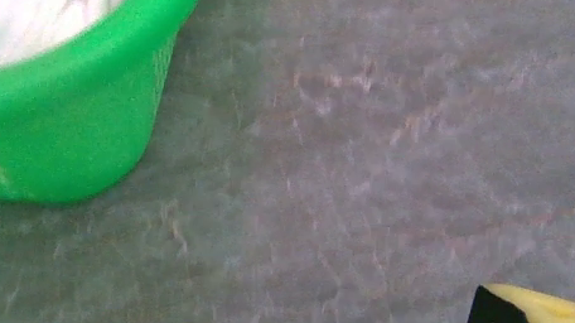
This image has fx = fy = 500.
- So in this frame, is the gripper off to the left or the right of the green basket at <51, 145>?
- right
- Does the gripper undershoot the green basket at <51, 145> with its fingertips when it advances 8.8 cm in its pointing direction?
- no
